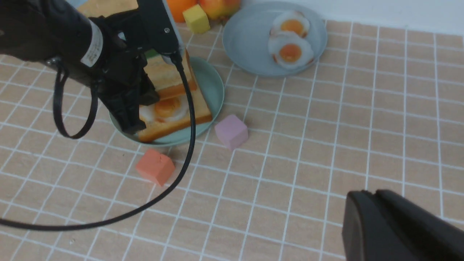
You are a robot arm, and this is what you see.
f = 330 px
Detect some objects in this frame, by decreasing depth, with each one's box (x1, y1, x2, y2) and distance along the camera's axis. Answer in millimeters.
light blue plate: [223, 1, 327, 77], 618 mm
fried egg: [270, 11, 310, 38], 611 mm
yellow cube: [183, 4, 211, 33], 604 mm
fried egg: [268, 32, 314, 70], 578 mm
green plate: [110, 57, 224, 148], 558 mm
bread slice: [137, 88, 212, 142], 499 mm
purple cube: [215, 115, 248, 150], 473 mm
orange cube: [136, 149, 175, 186], 451 mm

